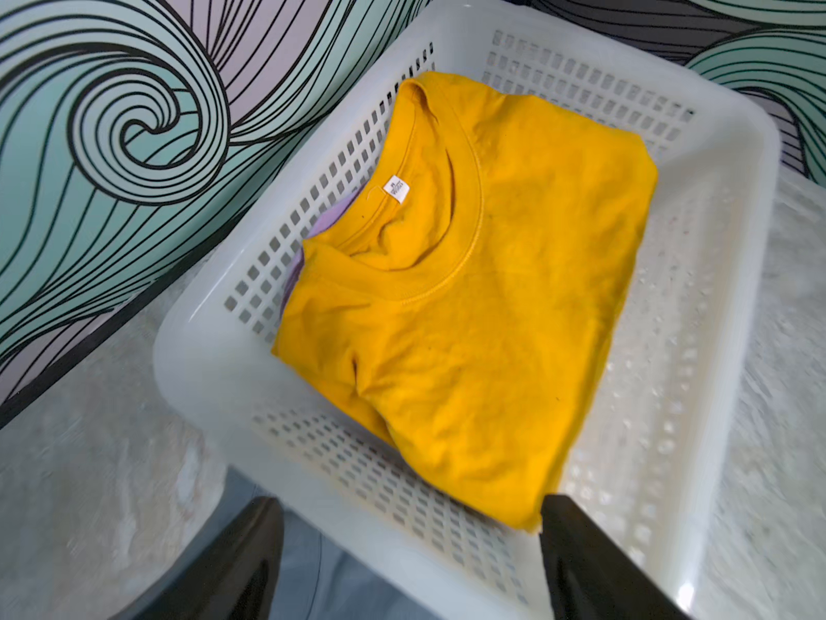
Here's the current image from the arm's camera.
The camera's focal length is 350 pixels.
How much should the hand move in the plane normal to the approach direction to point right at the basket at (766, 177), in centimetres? Shift 22.2 centimetres right and 6.0 centimetres up.
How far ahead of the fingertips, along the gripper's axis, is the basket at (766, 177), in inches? About 6.6 inches along the axis.
